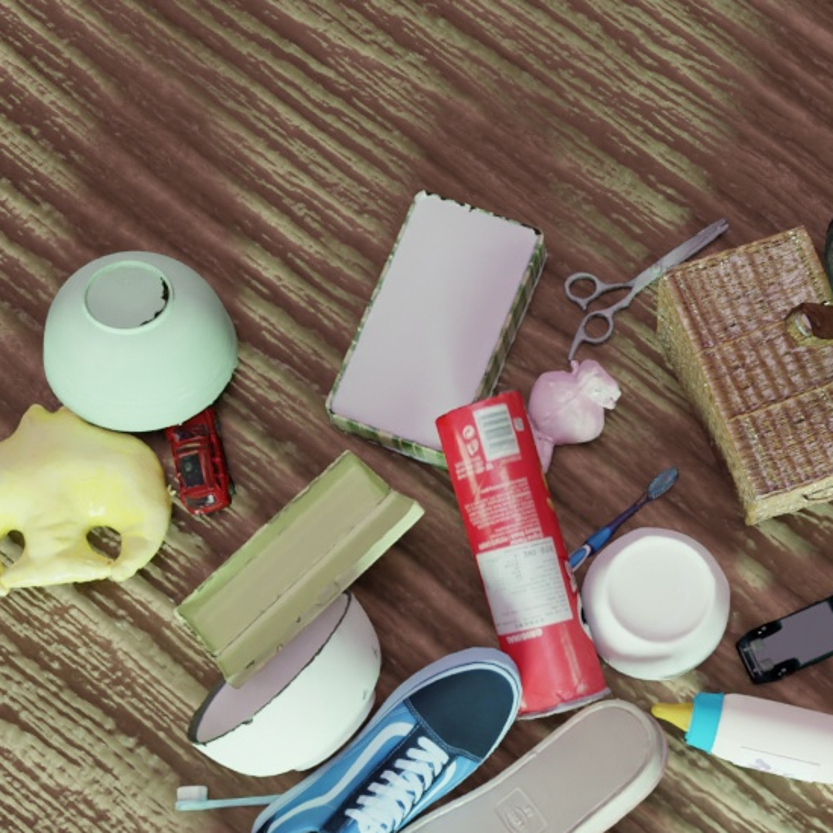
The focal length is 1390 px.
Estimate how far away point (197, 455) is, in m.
1.068
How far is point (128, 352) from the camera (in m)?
1.032
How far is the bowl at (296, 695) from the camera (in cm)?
99.6
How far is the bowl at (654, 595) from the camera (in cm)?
103.5
